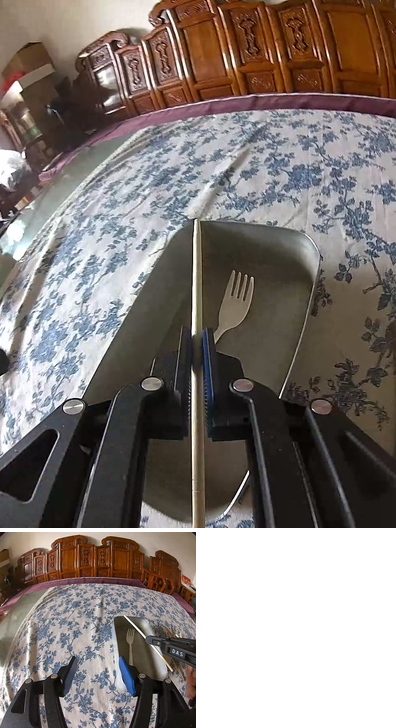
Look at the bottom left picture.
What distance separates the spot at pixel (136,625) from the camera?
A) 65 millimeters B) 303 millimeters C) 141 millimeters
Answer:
B
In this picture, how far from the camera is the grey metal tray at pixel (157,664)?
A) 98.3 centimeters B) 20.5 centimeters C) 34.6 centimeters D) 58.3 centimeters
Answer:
B
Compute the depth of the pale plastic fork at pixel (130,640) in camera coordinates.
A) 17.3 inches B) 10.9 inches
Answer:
B
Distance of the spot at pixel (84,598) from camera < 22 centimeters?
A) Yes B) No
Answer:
B
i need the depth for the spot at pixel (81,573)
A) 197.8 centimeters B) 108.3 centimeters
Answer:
B
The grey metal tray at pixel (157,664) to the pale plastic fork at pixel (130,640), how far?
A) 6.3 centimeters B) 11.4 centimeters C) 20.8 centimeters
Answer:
B
